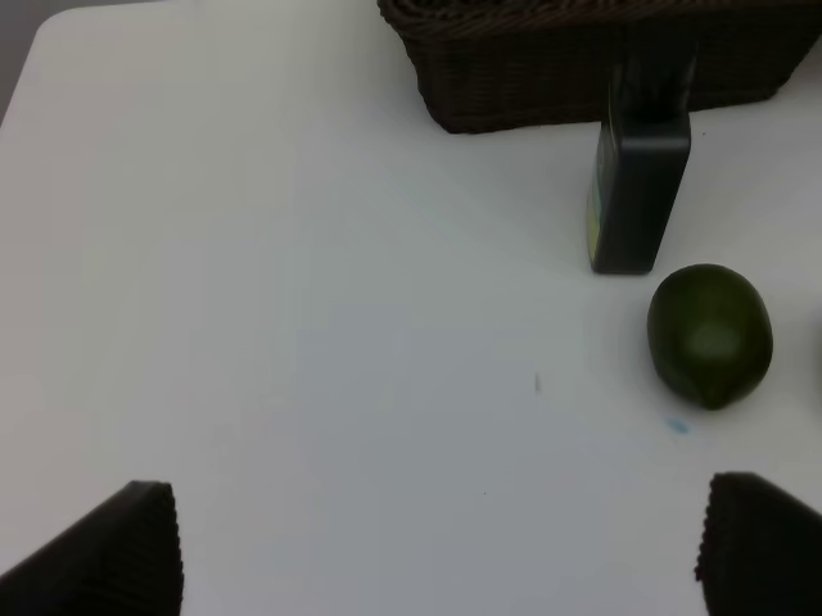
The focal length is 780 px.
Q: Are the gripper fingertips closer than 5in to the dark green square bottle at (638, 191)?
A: No.
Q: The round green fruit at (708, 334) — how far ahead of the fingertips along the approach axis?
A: 9.1in.
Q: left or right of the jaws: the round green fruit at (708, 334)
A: Right.
